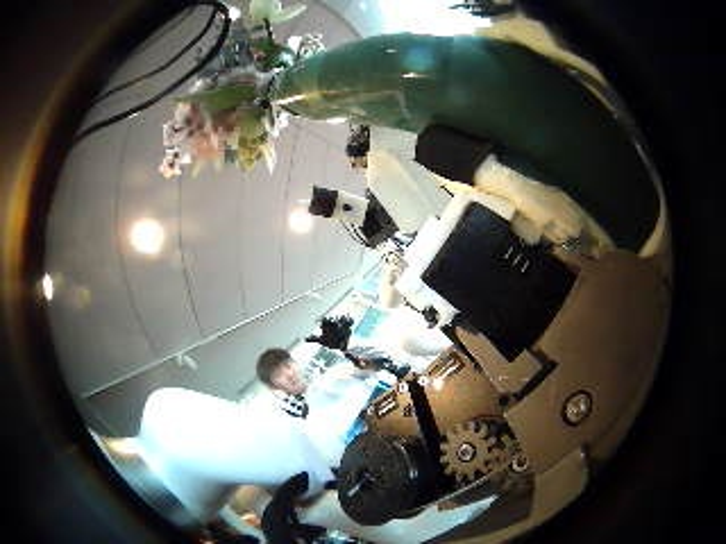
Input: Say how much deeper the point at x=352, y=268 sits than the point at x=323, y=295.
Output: The distance from the camera to the point at x=352, y=268 exceeds that to the point at x=323, y=295 by 0.59 meters.
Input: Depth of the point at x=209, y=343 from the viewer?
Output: From the viewpoint of this photo, the point at x=209, y=343 is 1.39 meters away.
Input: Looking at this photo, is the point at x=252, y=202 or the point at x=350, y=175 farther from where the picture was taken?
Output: From the camera's viewpoint, the farther of the point at x=252, y=202 and the point at x=350, y=175 is the point at x=350, y=175.
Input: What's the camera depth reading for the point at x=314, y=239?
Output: The point at x=314, y=239 is at a depth of 2.41 meters.
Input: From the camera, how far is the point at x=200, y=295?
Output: From the lens, the point at x=200, y=295 is about 1.23 meters away.
